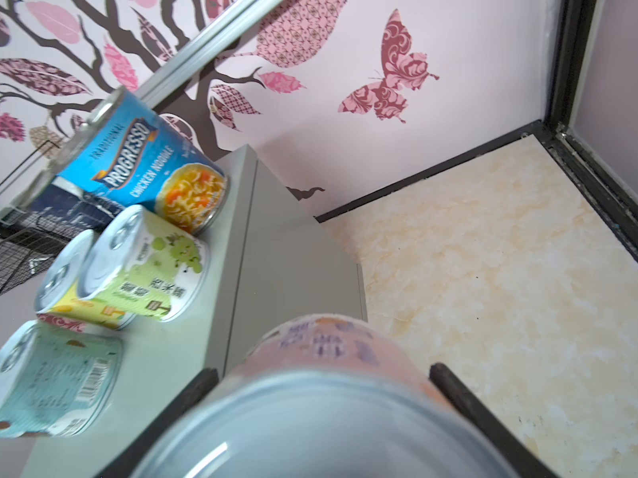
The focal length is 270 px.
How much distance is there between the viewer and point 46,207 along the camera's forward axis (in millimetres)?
245

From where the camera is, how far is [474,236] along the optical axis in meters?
0.477

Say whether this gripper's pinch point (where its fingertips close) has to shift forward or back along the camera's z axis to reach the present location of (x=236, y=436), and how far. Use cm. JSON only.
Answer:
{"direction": "back", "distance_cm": 4.1}

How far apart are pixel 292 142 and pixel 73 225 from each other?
0.397 metres

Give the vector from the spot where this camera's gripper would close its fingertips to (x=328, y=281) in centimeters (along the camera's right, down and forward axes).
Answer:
(1.4, 1.2, 31.3)

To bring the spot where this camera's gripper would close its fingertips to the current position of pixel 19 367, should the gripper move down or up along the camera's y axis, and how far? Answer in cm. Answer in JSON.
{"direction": "down", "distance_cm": 3.9}

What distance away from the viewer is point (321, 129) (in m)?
0.548

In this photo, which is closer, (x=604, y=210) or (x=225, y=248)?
(x=225, y=248)

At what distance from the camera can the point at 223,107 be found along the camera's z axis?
49.8 centimetres

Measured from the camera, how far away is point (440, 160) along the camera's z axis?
0.603 meters

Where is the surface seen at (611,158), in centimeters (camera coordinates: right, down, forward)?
(49.4, -12.7, 44.1)

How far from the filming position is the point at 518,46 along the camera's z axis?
438mm

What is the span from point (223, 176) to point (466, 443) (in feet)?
0.912

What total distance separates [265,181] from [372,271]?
12.23 inches

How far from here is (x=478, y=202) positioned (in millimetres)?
499

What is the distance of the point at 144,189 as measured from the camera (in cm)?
22.4

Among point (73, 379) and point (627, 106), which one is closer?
point (73, 379)

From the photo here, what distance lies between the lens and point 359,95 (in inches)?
19.56

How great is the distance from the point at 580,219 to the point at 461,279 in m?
0.191

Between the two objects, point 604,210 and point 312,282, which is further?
point 604,210

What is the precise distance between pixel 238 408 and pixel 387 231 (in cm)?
54.5

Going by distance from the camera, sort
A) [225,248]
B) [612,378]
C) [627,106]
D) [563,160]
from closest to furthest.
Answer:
1. [225,248]
2. [612,378]
3. [627,106]
4. [563,160]

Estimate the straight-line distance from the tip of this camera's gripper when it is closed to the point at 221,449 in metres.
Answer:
0.046

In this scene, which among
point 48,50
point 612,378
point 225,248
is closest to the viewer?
point 225,248

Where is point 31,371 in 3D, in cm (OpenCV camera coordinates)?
(-20.5, 8.8, 19.9)

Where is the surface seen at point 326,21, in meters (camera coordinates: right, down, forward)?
(0.012, -0.314, 0.400)

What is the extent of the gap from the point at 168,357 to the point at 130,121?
0.173m
